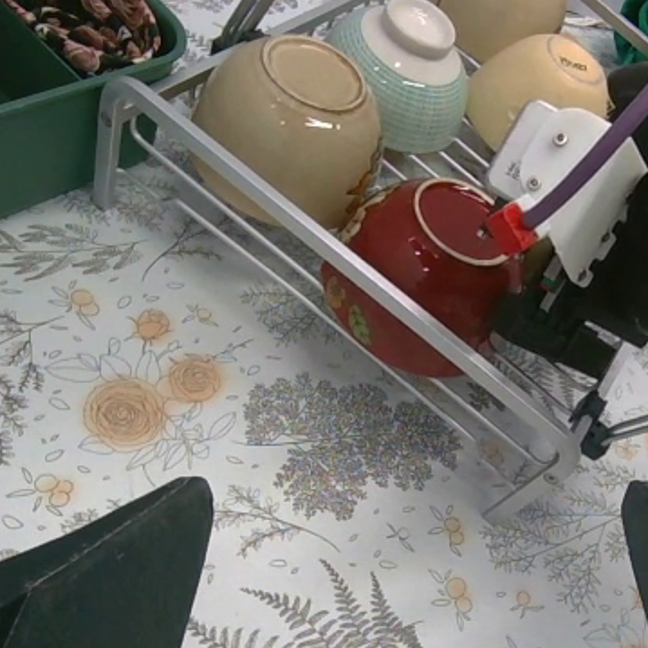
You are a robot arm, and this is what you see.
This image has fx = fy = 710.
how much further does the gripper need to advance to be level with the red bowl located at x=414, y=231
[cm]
21.1cm
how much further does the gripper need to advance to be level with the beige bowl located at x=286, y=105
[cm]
26.7cm
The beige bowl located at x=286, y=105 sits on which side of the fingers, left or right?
Left
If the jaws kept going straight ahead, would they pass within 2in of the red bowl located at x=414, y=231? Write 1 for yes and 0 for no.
0
